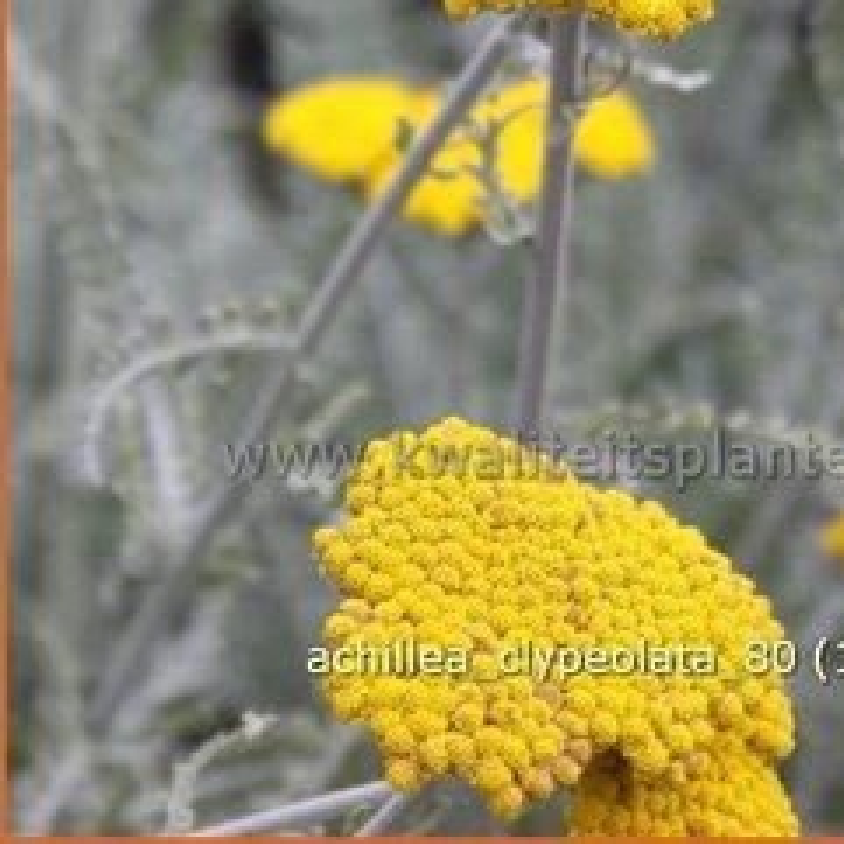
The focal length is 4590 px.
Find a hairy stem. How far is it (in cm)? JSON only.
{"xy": [278, 397], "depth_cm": 53.1}
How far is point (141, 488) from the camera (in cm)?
56.4
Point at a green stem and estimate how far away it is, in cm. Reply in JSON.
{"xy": [551, 222], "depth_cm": 49.0}
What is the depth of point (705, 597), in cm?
46.0
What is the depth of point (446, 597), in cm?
44.9
